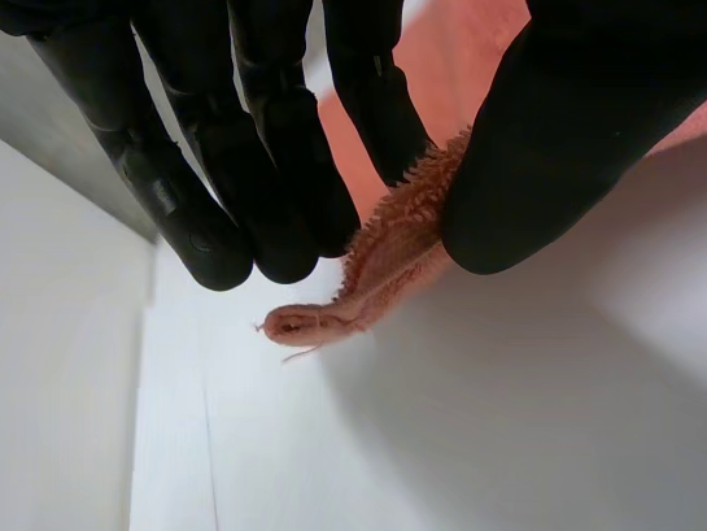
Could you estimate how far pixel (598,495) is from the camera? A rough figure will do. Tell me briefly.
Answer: Close to 138 mm.
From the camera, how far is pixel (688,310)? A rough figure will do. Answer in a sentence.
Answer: I'd say 146 mm.
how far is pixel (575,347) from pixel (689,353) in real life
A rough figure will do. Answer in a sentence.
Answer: It's about 31 mm.
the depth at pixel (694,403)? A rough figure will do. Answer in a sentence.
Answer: Its depth is about 135 mm.
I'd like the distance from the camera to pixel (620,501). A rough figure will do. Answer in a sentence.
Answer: The camera is 134 mm from pixel (620,501).
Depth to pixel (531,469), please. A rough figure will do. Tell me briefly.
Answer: Depth: 152 mm.
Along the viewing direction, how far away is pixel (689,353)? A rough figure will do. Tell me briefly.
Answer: About 141 mm.
